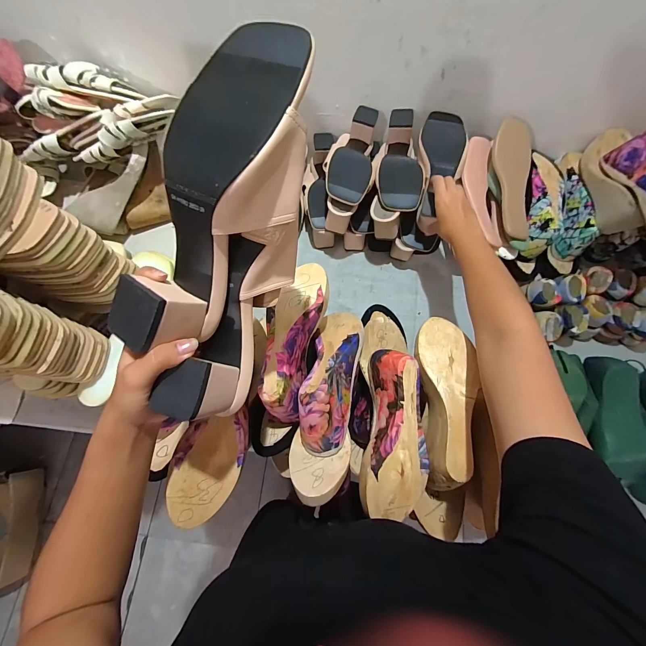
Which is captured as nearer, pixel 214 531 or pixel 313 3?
pixel 313 3

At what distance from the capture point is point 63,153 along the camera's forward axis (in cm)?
65.8

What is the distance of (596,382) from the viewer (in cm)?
54.1

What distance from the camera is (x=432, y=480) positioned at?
403 mm

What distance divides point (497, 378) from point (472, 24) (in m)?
0.580

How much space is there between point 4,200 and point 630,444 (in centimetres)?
93.5

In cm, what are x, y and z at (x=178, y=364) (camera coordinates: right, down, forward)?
(-11.2, 3.2, 23.7)

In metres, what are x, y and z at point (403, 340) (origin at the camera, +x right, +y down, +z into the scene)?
(0.134, 0.030, 0.508)

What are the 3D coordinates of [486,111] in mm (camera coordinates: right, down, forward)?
(325, -421, 608)

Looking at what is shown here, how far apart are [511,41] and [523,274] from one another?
0.417m

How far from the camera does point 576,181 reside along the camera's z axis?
0.646 meters

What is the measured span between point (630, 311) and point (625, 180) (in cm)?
24.7

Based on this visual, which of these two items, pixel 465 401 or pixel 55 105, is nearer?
pixel 465 401

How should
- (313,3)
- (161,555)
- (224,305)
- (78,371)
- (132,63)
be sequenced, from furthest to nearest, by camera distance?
(161,555) → (132,63) → (313,3) → (78,371) → (224,305)

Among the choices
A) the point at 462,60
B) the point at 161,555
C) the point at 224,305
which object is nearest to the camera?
the point at 224,305

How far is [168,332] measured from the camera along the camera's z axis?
0.233 meters

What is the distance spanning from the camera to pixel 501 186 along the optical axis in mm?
619

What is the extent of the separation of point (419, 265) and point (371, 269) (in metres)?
0.110

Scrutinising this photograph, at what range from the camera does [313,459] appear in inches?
15.51

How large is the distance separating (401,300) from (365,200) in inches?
8.91

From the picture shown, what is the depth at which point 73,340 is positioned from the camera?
40.0 cm

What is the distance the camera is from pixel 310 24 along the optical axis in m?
0.513

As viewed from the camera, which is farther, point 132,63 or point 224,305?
point 132,63
